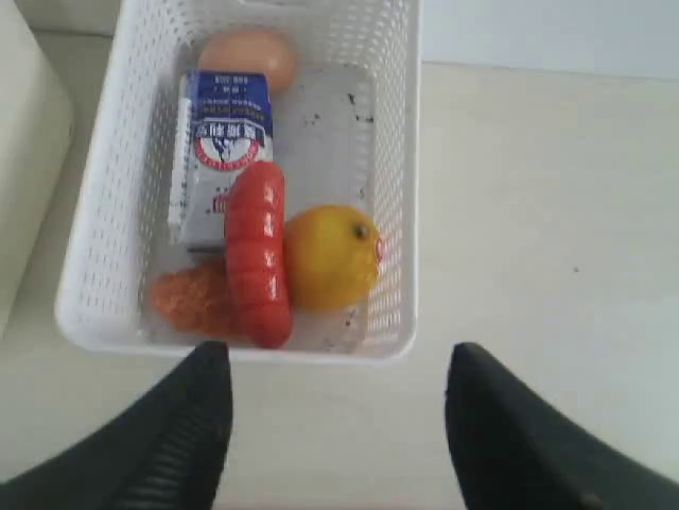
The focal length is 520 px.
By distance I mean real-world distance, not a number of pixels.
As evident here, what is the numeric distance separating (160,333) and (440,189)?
18.7 cm

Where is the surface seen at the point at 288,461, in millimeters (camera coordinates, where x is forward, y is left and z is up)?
(282, 27, -122)

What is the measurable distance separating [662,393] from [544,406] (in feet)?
0.906

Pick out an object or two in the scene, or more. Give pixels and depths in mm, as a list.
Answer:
- egg (246, 55): 301 mm

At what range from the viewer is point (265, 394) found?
0.290 m

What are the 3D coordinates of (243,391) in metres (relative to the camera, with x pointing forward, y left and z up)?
(0.290, 0.052, -0.087)

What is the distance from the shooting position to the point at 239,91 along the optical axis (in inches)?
11.02

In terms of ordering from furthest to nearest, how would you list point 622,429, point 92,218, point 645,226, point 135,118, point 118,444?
1. point 645,226
2. point 622,429
3. point 135,118
4. point 92,218
5. point 118,444

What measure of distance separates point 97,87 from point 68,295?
172 millimetres

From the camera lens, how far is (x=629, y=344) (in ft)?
1.034

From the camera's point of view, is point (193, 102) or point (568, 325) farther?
point (568, 325)

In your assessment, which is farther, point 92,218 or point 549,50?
point 549,50

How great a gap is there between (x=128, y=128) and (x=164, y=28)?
0.077m

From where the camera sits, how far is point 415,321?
0.216m

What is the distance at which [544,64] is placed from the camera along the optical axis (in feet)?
1.170

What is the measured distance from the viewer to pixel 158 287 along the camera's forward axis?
0.273m

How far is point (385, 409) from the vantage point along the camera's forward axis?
0.962ft

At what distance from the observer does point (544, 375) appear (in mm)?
306
